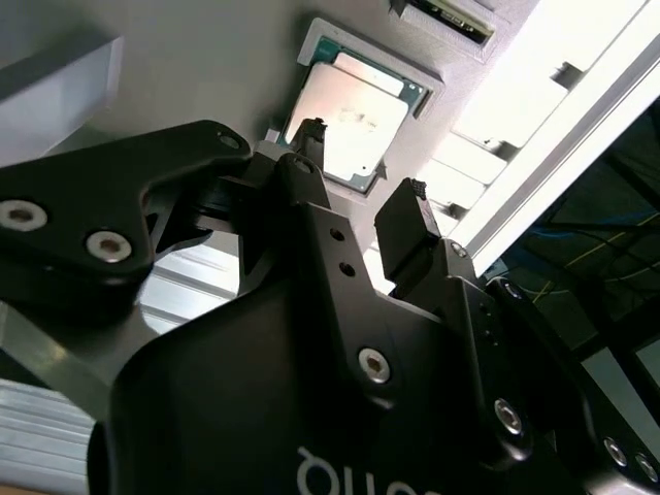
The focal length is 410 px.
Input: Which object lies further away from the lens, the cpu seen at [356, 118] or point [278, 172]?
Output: The cpu seen at [356, 118]
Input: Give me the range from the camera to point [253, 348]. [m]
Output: 0.070 m
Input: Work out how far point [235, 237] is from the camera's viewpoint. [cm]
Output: 23.2 cm
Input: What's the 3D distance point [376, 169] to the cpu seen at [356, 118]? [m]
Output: 0.029 m
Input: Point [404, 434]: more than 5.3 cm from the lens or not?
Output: Yep
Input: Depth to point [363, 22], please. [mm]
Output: 158 mm
